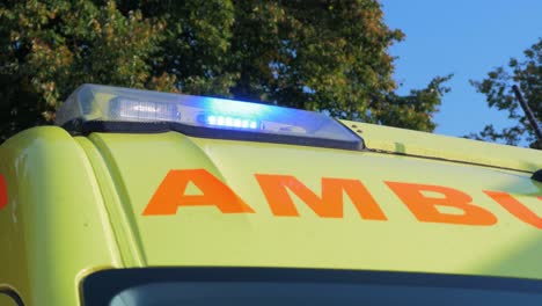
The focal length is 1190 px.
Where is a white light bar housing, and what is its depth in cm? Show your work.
Pixel: (197, 117)
Endpoints: (63, 106), (361, 140)
Size in pixels = sqrt((361 - 63)^2 + (140 - 106)^2) = 300 px
Actual size ≈ 106.5 cm
Distance = focal length * actual size / size in pixels = 1190 * 106.5 / 300 = 422.4 cm
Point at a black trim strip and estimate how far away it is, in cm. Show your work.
Pixel: (211, 132)
Endpoints: (63, 125), (364, 146)
Size in pixels = sqrt((364 - 63)^2 + (146 - 125)^2) = 302 px
Actual size ≈ 101.3 cm
Distance = focal length * actual size / size in pixels = 1190 * 101.3 / 302 = 399.2 cm
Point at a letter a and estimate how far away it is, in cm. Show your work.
Pixel: (206, 198)
Endpoints: (154, 194), (253, 210)
Size in pixels = sqrt((253 - 154)^2 + (210 - 194)^2) = 100 px
Actual size ≈ 29.7 cm
Distance = focal length * actual size / size in pixels = 1190 * 29.7 / 100 = 353.4 cm
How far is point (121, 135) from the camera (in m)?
3.908
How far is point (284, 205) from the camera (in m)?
3.538
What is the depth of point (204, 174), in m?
3.642
